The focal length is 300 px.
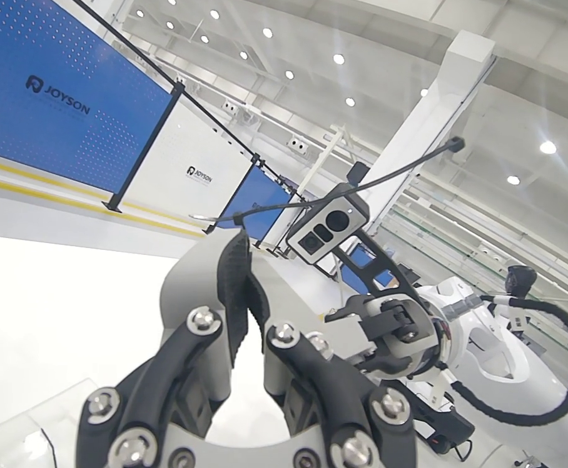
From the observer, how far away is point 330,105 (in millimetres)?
5557

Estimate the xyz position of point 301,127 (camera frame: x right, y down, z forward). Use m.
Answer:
(0.301, -1.935, 5.632)

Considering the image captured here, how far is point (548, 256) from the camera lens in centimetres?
460.3

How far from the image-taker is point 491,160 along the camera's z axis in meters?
4.600

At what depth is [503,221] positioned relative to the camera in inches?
190.27

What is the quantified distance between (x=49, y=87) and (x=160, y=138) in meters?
0.881

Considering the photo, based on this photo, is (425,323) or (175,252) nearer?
(425,323)

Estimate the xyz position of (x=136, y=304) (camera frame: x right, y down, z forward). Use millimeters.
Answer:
(-227, 109, 430)

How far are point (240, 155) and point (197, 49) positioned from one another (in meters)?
3.578

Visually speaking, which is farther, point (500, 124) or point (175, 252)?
point (500, 124)

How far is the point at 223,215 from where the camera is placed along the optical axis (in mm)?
3662

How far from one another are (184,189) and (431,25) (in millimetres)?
3223

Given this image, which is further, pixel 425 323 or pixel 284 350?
pixel 425 323

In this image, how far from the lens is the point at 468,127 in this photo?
14.419ft

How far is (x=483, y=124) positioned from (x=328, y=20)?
8.360 ft

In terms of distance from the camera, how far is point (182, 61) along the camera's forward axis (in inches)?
212.51

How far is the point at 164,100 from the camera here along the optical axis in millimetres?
2121
